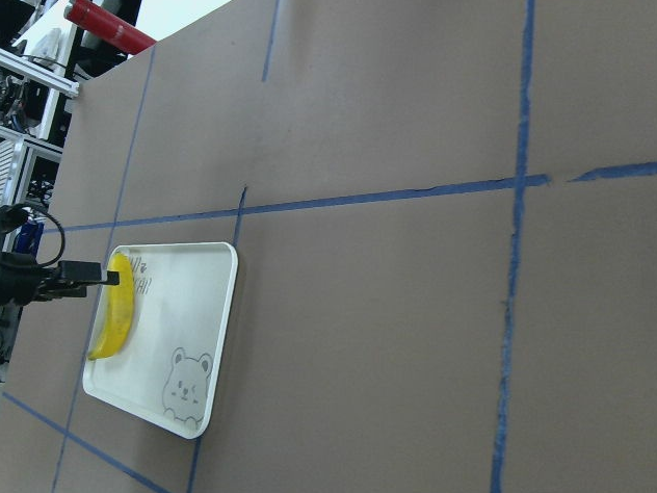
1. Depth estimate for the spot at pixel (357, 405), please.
48.8 centimeters
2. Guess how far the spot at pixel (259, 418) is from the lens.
57.4 centimeters
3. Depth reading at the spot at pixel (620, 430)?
33.9 centimeters
